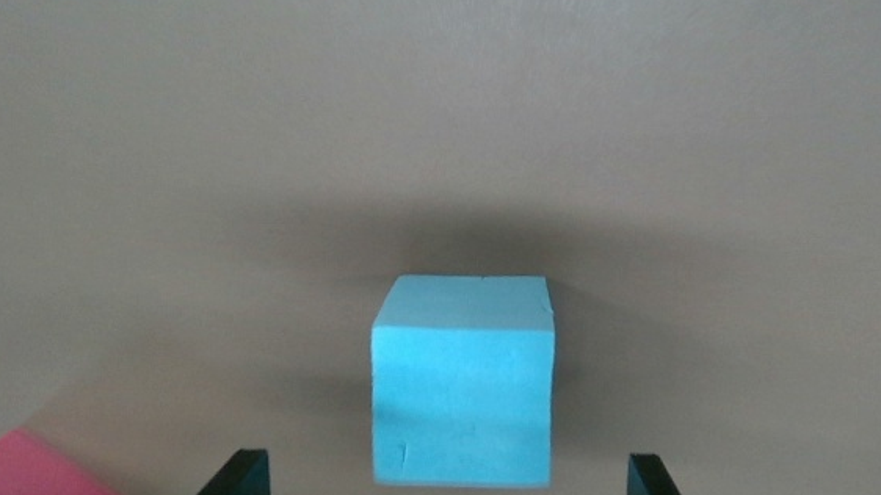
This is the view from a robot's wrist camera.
Ignore everything else; how wide is the light blue block? Answer in a sentence.
Answer: A grasp on the light blue block requires a jaw opening of about 6.0 centimeters.
Tell me the distance from the viewpoint to the light blue block. Answer in a sentence.
Answer: The estimated depth of the light blue block from the camera is 20.2 centimeters.
